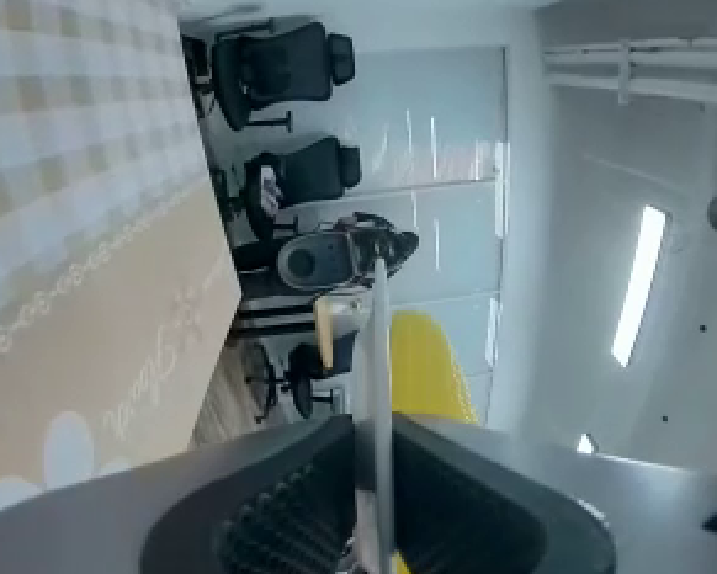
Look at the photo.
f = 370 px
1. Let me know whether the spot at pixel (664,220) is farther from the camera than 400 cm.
No.
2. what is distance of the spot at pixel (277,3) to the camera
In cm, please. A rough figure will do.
Approx. 163 cm.
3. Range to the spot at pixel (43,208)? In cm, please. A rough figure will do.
Approx. 25 cm.
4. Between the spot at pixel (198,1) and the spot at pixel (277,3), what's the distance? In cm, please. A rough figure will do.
Approx. 48 cm.
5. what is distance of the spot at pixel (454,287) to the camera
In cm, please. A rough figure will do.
Approx. 340 cm.
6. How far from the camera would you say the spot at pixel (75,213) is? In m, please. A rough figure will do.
Approx. 0.29 m.
